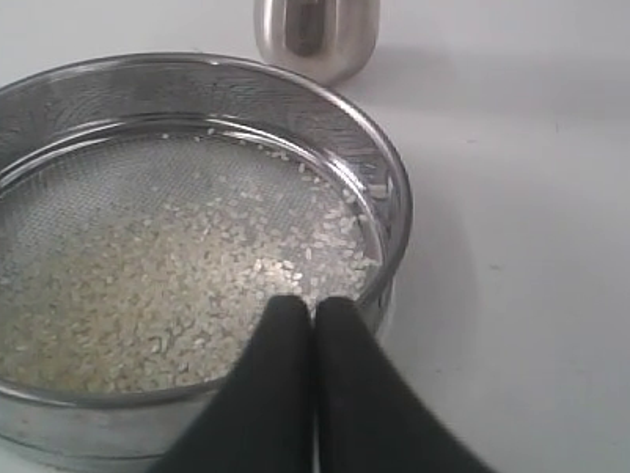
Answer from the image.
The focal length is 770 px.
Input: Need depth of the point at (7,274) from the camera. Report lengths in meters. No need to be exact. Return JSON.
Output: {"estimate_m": 0.33}
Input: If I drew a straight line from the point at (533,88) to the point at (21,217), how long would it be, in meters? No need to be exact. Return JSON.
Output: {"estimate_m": 0.30}
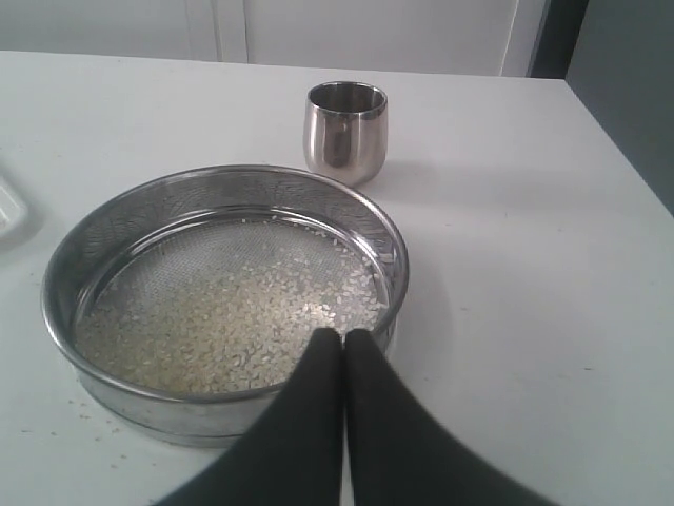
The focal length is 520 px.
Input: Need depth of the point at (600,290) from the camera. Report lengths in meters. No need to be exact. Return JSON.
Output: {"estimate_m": 0.37}
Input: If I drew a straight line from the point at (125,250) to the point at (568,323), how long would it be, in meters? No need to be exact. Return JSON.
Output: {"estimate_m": 0.30}
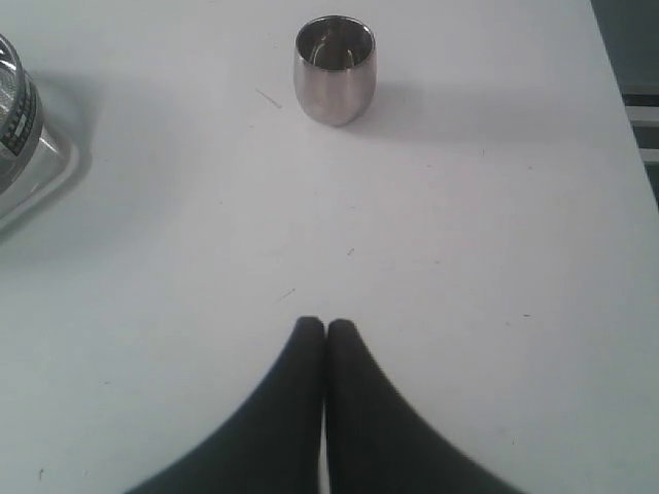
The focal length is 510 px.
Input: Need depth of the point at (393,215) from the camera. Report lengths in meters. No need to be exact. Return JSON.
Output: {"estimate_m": 0.43}
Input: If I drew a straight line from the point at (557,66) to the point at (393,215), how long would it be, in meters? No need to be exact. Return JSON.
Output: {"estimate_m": 0.24}
